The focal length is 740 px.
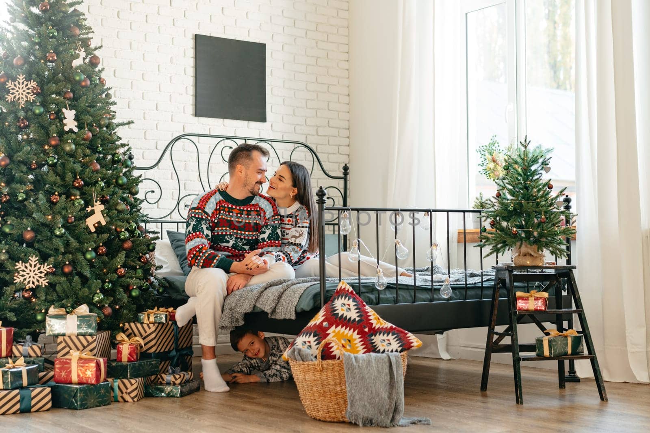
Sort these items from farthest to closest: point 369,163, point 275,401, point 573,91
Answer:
point 369,163
point 573,91
point 275,401

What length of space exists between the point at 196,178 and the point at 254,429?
2.51m

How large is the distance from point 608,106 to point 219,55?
96.8 inches

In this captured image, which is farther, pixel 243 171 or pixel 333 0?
pixel 333 0

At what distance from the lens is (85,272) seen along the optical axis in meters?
3.14

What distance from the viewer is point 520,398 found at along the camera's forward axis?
2832 millimetres

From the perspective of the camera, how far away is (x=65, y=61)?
3.29m

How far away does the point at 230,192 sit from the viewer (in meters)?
3.43

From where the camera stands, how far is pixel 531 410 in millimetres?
2699

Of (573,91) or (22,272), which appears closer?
(22,272)

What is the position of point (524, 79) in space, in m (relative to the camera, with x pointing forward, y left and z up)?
(4.23, -1.15, 0.79)

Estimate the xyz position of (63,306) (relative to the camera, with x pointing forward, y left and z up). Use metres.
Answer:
(3.13, 1.11, -0.38)

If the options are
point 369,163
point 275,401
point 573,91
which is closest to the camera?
point 275,401

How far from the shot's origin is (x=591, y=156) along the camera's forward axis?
353 cm

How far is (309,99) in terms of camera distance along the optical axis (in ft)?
16.9

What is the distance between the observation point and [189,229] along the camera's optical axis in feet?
10.9

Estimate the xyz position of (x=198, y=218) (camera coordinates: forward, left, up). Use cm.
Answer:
(333, 57, -1)

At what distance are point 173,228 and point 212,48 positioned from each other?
119cm

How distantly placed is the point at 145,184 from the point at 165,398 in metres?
1.78

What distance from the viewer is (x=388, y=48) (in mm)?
5000

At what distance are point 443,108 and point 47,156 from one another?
2.35 m

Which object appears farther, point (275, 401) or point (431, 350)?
point (431, 350)

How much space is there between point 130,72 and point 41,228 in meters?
1.61
